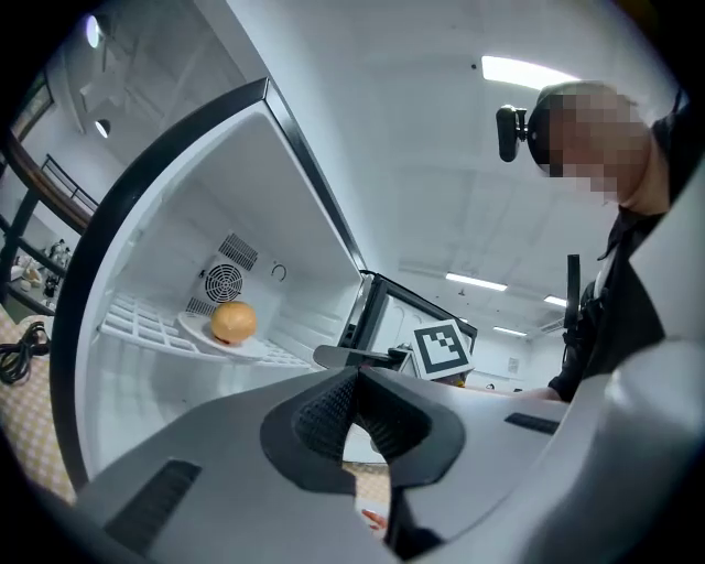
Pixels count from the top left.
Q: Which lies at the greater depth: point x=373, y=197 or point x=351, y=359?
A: point x=373, y=197
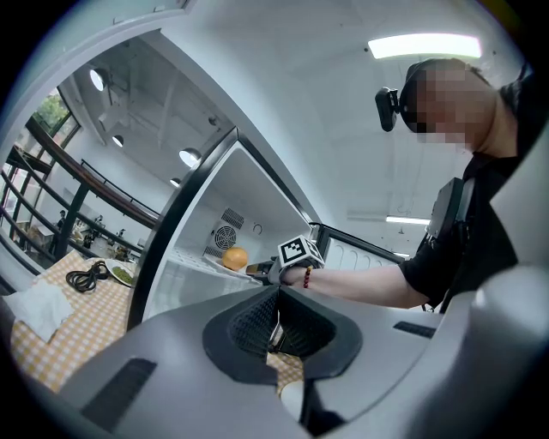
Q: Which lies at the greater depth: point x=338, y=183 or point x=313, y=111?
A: point x=338, y=183
